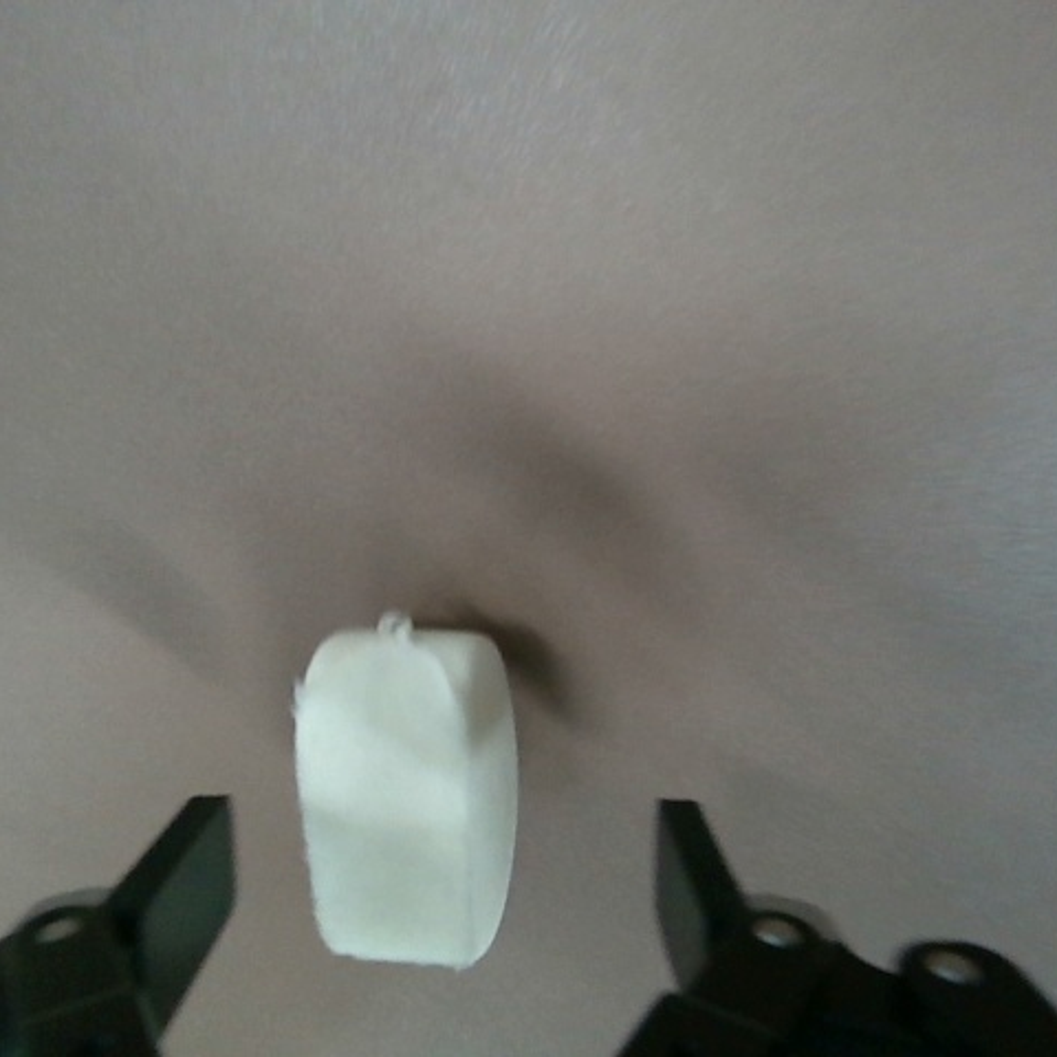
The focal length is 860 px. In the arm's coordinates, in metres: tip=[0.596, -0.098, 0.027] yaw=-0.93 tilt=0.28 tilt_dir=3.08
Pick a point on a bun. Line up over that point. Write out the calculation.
Bun: at (406, 791)
Where the gripper would land: (442, 860)
Error right in the image ≈ -0.003 m
Error up in the image ≈ 0.022 m
Image right, in the arm's axes = (cos(yaw), sin(yaw)) = (cos(-0.93), sin(-0.93)) = (0.598, -0.802)
Image up, in the arm's axes = (-sin(yaw), cos(yaw)) = (0.802, 0.598)
Move = error right · image right + error up · image up = -0.003 · (0.598, -0.802) + 0.022 · (0.802, 0.598) = (0.016, 0.016) m
Target = tip + move = (0.596, -0.098) + (0.016, 0.016) = (0.612, -0.082) m
Distance to move = √(0.016² + 0.016²) = 0.023 m
Lined up to begin with (within 0.02 m)? 0.023 ≥ 0.02, so no
